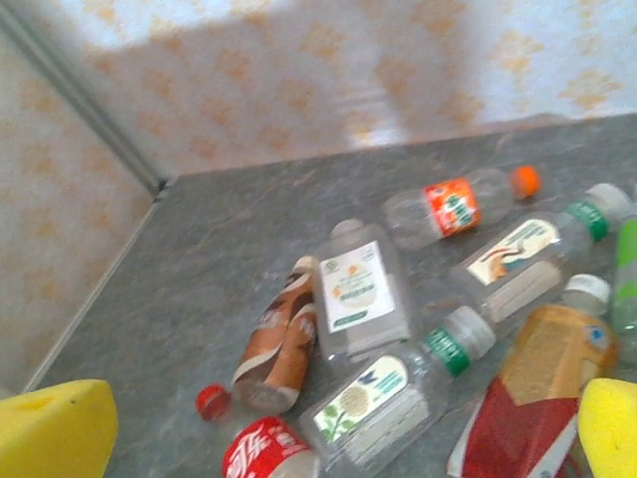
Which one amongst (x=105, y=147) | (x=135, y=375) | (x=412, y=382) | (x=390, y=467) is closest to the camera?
(x=412, y=382)

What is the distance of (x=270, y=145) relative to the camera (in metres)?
0.724

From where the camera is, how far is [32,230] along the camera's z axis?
708 millimetres

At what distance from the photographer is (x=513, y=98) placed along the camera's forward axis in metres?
0.529

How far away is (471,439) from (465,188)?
23.8cm

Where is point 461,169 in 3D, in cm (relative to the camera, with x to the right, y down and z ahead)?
(17.1, -8.4, 54.6)

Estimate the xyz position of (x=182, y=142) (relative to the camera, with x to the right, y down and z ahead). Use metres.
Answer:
(-0.227, -0.161, 0.789)

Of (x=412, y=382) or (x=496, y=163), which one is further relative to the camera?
(x=496, y=163)

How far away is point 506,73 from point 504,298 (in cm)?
28.6

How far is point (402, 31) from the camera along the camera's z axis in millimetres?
514

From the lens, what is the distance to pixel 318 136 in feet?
2.223

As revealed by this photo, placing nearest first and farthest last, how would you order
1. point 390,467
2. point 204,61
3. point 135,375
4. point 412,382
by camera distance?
point 412,382 < point 390,467 < point 135,375 < point 204,61

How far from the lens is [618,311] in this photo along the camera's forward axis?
315mm

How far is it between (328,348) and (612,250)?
265 mm

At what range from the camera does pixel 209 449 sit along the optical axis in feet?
1.454

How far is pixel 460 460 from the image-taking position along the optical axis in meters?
0.289

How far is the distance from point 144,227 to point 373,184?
0.391 meters

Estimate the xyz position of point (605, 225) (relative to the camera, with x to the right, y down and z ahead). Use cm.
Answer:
(24.1, -1.1, 37.6)

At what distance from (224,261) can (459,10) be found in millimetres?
408

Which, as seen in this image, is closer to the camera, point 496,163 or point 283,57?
point 496,163

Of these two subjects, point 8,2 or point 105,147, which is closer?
point 8,2

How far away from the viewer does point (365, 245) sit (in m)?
0.456

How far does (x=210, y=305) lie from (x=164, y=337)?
6.7cm
